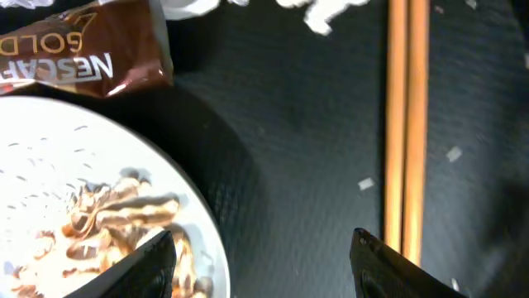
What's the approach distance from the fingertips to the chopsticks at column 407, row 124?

I'd say 4.8cm.

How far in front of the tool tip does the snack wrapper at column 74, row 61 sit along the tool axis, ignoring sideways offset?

Looks like 4.7cm.

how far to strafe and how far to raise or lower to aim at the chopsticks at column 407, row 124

It needs 6.8cm right and 2.7cm up.

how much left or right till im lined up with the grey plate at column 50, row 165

Should be 12.4cm left.

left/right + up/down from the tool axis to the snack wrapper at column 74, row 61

Move 8.0cm left and 5.6cm up.

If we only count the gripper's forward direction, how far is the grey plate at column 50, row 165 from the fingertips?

The grey plate at column 50, row 165: 6.3cm.

